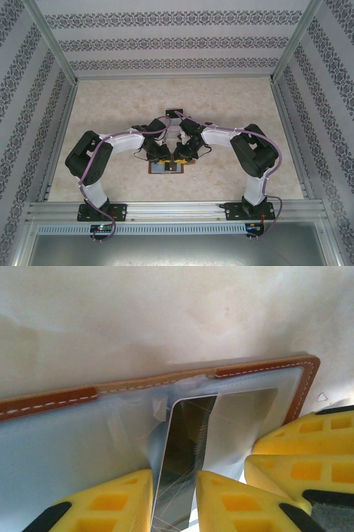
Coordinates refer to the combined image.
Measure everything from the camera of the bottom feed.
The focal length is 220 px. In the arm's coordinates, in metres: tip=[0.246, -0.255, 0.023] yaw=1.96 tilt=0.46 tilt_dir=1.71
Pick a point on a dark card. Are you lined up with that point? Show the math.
Dark card: pixel (188, 438)
Going straight down, the gripper lands at: (172, 475)
Error right in the image ≈ 0.008 m
Error up in the image ≈ 0.019 m
Image right, in the arm's axes = (cos(yaw), sin(yaw)) = (cos(1.96), sin(1.96)) = (-0.379, 0.925)
Image up, in the arm's axes = (-sin(yaw), cos(yaw)) = (-0.925, -0.379)
Move = error right · image right + error up · image up = 0.008 · (-0.379, 0.925) + 0.019 · (-0.925, -0.379) = (-0.021, 0.000) m
Goal = tip + move = (0.246, -0.255) + (-0.021, 0.000) = (0.225, -0.255) m
Distance to move = √((-0.021)² + 0.000²) = 0.021 m
Lined up (within 0.02 m)? 0.021 ≥ 0.02, so no
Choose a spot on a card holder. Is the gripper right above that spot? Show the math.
Card holder: pixel (50, 403)
Going straight down, the gripper lands at: (172, 475)
Error right in the image ≈ -0.037 m
Error up in the image ≈ 0.045 m
Image right, in the arm's axes = (cos(yaw), sin(yaw)) = (cos(1.96), sin(1.96)) = (-0.379, 0.925)
Image up, in the arm's axes = (-sin(yaw), cos(yaw)) = (-0.925, -0.379)
Move = error right · image right + error up · image up = -0.037 · (-0.379, 0.925) + 0.045 · (-0.925, -0.379) = (-0.028, -0.051) m
Goal = tip + move = (0.246, -0.255) + (-0.028, -0.051) = (0.218, -0.306) m
Distance to move = √((-0.028)² + (-0.051)²) = 0.058 m
Lined up (within 0.02 m)? 0.058 ≥ 0.02, so no
